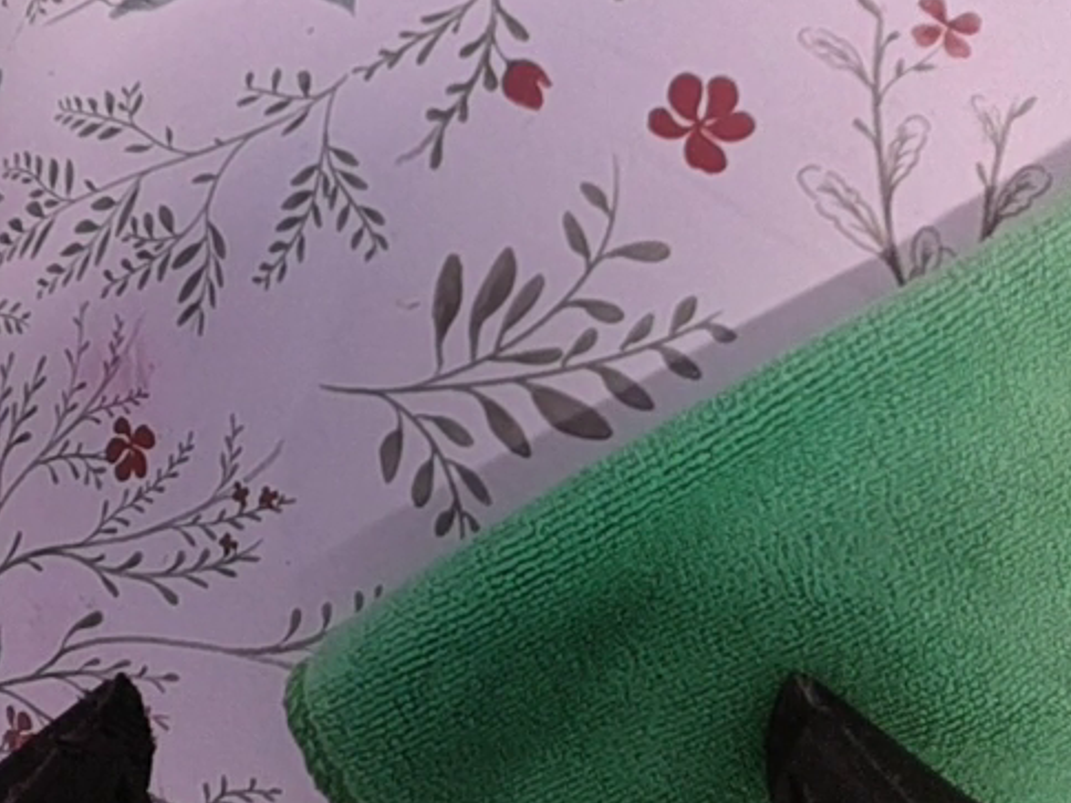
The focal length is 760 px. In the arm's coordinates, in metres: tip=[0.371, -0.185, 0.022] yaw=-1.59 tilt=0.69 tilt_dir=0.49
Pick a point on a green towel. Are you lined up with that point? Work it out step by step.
Green towel: pixel (919, 518)
Going straight down, the gripper lands at: (477, 720)
Offset right in the picture ≈ 0.061 m
Offset up in the picture ≈ 0.027 m
Picture right, in the arm's axes = (cos(yaw), sin(yaw)) = (cos(-1.59), sin(-1.59)) = (-0.019, -1.000)
Picture up, in the arm's axes = (-sin(yaw), cos(yaw)) = (1.000, -0.019)
Move = offset right × picture right + offset up × picture up = 0.061 × (-0.019, -1.000) + 0.027 × (1.000, -0.019) = (0.026, -0.062) m
Goal = tip + move = (0.371, -0.185) + (0.026, -0.062) = (0.397, -0.247) m
Distance to move = √(0.026² + (-0.062)²) = 0.067 m
Lined up (within 0.02 m)? 0.067 ≥ 0.02, so no
